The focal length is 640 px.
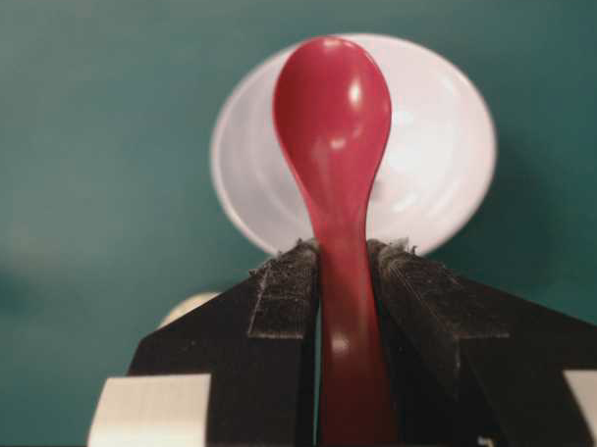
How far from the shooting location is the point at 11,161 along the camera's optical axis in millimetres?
443

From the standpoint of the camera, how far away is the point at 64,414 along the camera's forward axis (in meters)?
0.36

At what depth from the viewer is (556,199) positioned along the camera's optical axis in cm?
40.0

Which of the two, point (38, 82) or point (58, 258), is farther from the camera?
point (38, 82)

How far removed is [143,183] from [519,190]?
9.63 inches

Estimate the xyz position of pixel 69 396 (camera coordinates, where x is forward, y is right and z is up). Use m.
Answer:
(0.369, -0.133, -0.101)

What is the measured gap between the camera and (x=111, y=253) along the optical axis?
0.41 metres

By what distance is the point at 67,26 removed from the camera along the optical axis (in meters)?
0.49

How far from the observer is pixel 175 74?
1.527 ft

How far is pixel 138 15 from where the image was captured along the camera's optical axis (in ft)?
1.62

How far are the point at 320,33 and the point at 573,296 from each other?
25.3 centimetres

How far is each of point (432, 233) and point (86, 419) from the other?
0.726ft

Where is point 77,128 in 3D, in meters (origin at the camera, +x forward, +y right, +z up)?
(0.451, -0.157, 0.067)

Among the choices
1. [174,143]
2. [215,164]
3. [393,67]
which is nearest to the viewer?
[215,164]

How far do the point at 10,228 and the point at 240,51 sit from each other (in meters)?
0.20

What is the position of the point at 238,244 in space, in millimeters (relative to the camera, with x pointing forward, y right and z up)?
(402, -38, -13)

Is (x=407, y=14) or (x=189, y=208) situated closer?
(x=189, y=208)

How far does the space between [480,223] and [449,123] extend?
0.216ft

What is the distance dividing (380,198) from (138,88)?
197 millimetres

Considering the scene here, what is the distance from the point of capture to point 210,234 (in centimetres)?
40.7

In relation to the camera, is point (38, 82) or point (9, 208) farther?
point (38, 82)

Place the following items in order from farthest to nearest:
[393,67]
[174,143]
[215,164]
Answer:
[174,143], [393,67], [215,164]

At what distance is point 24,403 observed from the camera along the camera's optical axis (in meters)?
0.37
